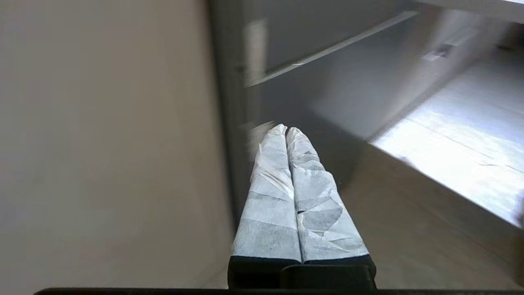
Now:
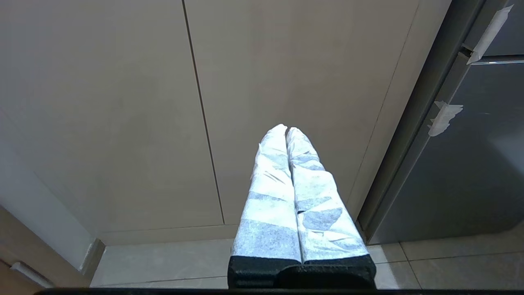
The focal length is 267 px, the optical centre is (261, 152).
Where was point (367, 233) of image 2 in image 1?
hidden
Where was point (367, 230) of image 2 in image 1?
hidden
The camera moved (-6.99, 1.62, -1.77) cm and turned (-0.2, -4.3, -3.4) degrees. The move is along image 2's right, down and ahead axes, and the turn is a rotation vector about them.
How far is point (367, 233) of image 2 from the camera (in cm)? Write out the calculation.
In image 1: hidden, so can't triangulate
Estimated depth ≈ 101.5 cm
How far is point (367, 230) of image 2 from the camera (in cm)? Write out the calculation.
In image 1: hidden, so can't triangulate
Estimated depth ≈ 102.1 cm
